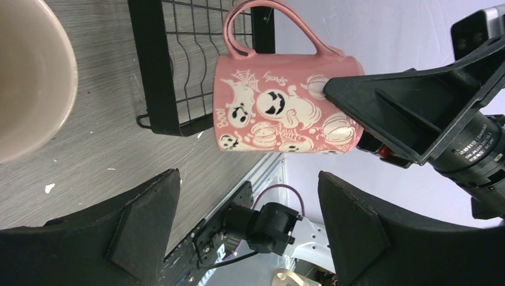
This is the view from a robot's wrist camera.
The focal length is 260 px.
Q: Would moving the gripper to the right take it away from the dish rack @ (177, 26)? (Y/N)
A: Y
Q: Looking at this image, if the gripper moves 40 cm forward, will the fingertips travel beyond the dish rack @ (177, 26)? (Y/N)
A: Y
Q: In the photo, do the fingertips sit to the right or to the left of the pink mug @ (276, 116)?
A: left
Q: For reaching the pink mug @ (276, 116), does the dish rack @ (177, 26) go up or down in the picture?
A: down
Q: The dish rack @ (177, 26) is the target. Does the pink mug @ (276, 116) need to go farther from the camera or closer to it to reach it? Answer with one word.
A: farther
